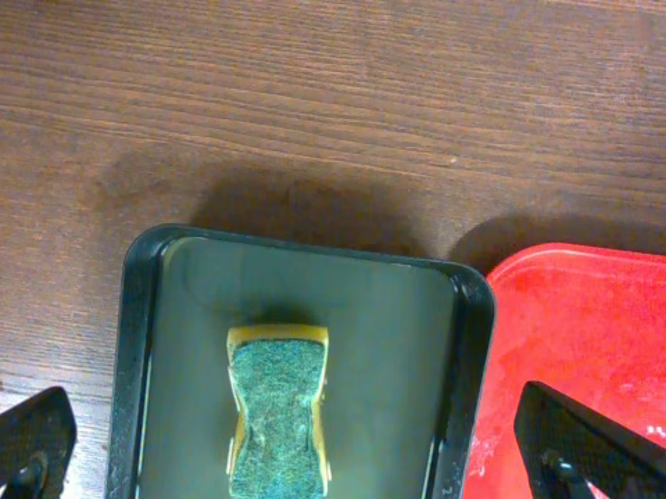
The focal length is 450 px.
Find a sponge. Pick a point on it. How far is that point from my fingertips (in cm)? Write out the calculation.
Where the fingertips would meet: pixel (294, 409), depth: about 9.5 cm
Sponge: pixel (279, 404), depth: about 24.1 cm
Forward = object depth - fingertip depth = 24.1 - 9.5 = 14.6 cm
Right of the fingertips: about -0.9 cm
Down from the fingertips: about 4.8 cm
Distance = sqrt(forward^2 + right^2 + down^2) = sqrt(14.6^2 + (-0.9)^2 + 4.8^2) = 15.4 cm
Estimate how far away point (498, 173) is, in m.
0.26
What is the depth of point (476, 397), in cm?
23.4
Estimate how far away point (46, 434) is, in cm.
8.5
